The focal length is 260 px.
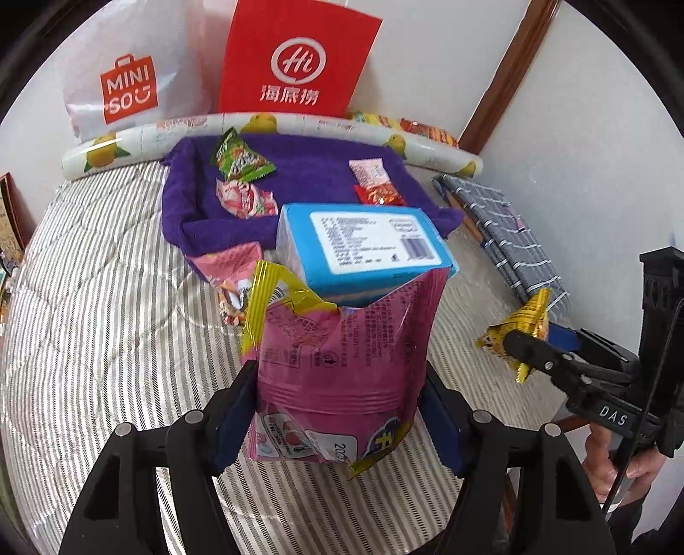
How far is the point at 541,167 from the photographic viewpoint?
468 mm

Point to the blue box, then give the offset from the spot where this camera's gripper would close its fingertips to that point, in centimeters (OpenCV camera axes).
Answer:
(364, 243), offset (2.2, -7.8, 7.9)

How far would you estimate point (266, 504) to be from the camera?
0.13 metres

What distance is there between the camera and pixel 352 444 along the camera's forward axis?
0.09m

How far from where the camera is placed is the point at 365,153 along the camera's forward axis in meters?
0.40

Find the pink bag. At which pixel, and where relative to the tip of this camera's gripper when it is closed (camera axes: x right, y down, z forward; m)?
(342, 363), offset (0.002, -0.012, -0.041)

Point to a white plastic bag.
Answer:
(128, 77)

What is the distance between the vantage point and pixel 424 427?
0.650ft

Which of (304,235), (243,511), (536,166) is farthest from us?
(536,166)

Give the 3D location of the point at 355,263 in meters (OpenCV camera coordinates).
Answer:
(0.014, -0.025, 0.196)

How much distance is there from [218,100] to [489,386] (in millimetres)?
567

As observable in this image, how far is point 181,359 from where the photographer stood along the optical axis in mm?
172

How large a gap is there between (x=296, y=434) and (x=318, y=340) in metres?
0.04

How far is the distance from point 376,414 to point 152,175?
390mm

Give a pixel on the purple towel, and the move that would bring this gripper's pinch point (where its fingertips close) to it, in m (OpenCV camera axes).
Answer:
(299,188), offset (-0.049, -0.177, 0.190)

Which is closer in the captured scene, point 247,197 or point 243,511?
point 243,511

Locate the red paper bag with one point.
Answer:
[295,60]

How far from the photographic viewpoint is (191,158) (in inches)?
10.17

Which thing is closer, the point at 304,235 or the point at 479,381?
the point at 304,235

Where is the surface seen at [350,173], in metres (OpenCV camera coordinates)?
(0.020, -0.192, 0.376)

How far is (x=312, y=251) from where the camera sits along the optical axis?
190 millimetres

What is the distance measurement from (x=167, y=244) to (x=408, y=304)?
241 mm
